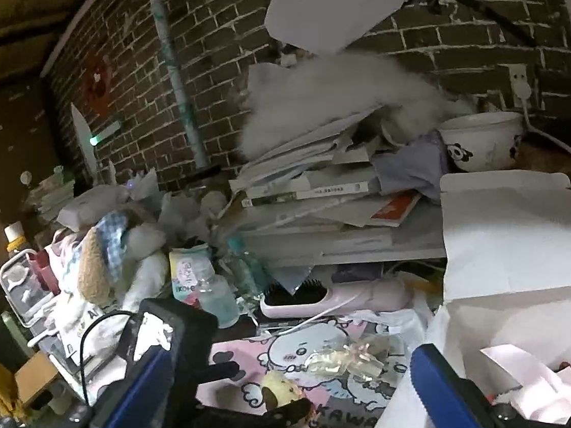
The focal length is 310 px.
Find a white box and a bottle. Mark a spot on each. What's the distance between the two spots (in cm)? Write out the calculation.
White box: at (537, 275), depth ≈ 14.7 cm
Bottle: at (212, 289), depth ≈ 41.4 cm
Offset in the image plane ≈ 26.1 cm
Depth offset = 41.4 − 14.7 = 26.7 cm
Straight-line distance = √(offset in the image plane² + depth offset²) = √(26.1² + 26.7²) = 37.3 cm
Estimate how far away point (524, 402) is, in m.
0.123
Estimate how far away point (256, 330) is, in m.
0.421
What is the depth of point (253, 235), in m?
0.489
